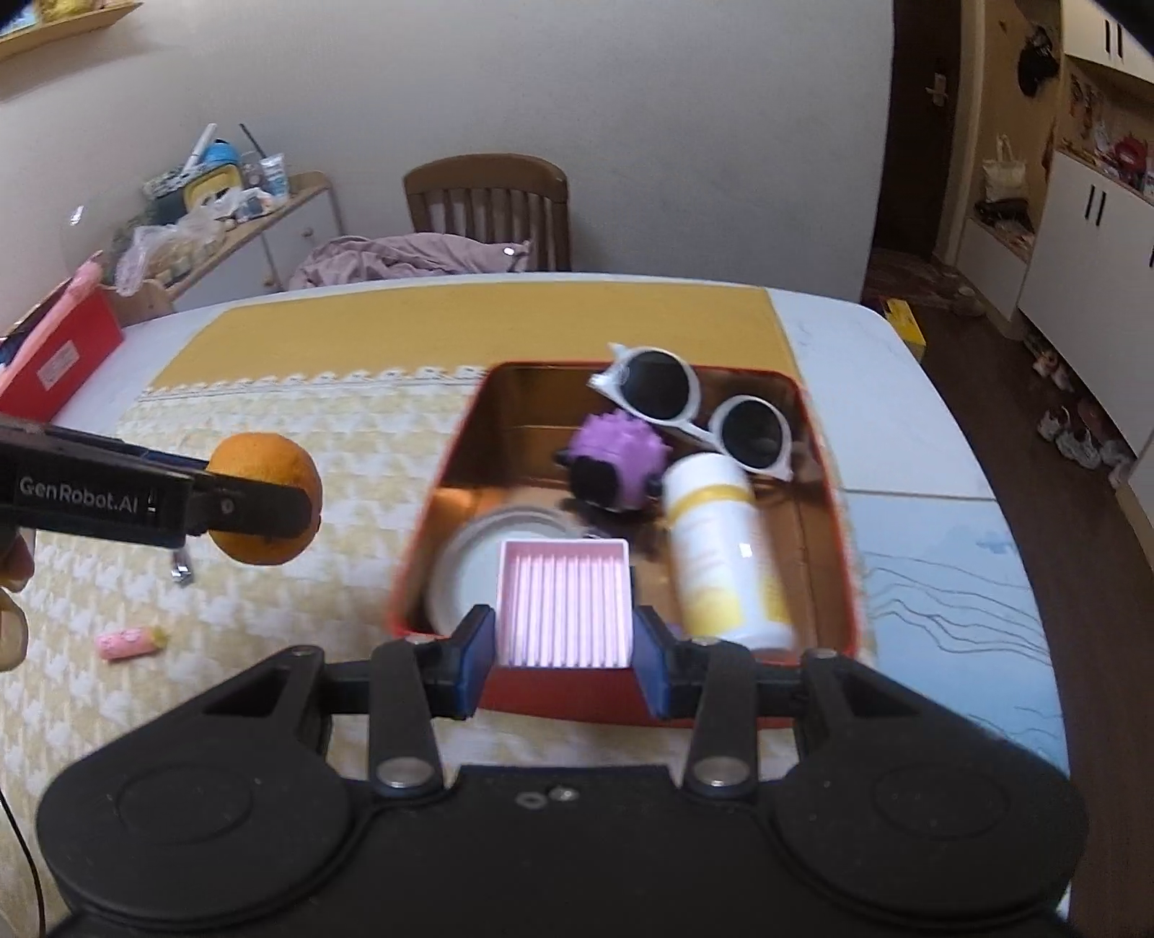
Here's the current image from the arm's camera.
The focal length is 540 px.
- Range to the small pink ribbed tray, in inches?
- 6.1 inches or so.
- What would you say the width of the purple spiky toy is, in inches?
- I'd put it at 2.0 inches.
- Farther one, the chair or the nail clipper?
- The farther one is the chair.
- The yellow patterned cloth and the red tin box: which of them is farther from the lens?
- The yellow patterned cloth is more distant.
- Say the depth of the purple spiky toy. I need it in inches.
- Roughly 10.5 inches.
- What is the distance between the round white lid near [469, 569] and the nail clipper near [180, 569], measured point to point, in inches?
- ~8.6 inches
